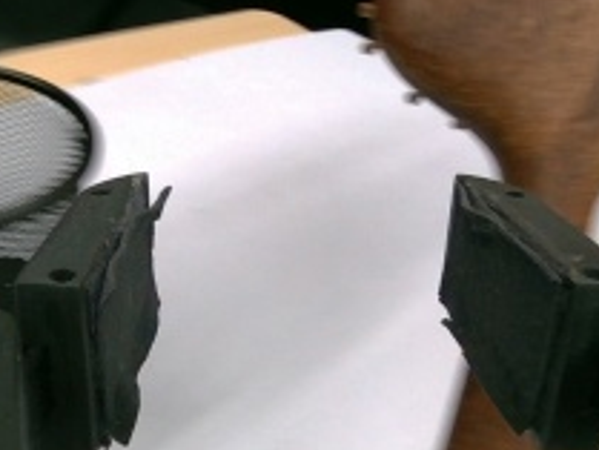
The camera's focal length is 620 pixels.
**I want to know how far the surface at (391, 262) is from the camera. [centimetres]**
approx. 34.1 cm

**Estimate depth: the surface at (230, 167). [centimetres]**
approx. 37.2 cm

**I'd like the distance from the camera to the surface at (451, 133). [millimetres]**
approx. 472 mm

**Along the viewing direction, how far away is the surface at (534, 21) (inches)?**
approx. 5.1 in

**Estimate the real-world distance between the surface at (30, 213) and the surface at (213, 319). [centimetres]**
approx. 12.6 cm

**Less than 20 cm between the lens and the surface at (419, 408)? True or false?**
false

